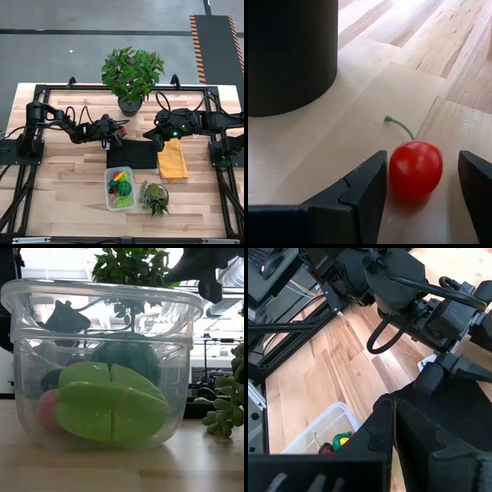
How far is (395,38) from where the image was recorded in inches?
7.68

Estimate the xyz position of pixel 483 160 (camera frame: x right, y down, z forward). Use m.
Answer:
(0.048, 0.016, 0.086)

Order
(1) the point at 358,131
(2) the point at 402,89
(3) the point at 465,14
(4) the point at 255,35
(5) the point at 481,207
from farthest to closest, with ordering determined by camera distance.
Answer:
(3) the point at 465,14
(2) the point at 402,89
(1) the point at 358,131
(4) the point at 255,35
(5) the point at 481,207

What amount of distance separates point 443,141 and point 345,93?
7.1 cm

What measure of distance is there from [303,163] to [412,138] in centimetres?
5.8

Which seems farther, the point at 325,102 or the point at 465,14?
the point at 465,14

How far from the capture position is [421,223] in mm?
91

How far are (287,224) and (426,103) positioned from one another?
11.6cm

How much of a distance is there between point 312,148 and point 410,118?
5.7 cm

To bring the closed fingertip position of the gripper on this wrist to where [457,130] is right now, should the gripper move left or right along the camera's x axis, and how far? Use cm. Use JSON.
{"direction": "right", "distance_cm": 2.3}

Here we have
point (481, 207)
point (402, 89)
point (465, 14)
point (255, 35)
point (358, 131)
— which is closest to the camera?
point (481, 207)

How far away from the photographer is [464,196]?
0.091 m

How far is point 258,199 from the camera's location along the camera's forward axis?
0.351ft

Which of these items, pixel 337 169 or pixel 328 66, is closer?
pixel 337 169

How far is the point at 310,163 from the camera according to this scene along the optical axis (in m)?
0.117

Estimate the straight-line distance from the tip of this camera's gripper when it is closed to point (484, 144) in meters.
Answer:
0.036

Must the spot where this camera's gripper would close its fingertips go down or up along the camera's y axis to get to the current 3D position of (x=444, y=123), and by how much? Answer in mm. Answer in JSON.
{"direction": "up", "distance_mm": 19}

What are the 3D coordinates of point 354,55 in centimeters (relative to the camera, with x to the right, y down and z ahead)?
(-1.2, -5.3, 18.0)

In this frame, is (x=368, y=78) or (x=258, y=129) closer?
(x=258, y=129)

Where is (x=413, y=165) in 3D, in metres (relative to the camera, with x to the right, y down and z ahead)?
(0.018, 0.018, 0.091)

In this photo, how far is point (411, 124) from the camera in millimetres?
128

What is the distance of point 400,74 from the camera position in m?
0.160

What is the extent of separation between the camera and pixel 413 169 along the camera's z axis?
0.090 meters

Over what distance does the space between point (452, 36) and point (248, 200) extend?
0.193 m

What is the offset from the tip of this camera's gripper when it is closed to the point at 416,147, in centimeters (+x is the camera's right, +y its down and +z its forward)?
(-0.8, -0.9, -1.1)

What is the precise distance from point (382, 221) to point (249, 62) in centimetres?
9.1

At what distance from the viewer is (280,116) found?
14.0cm
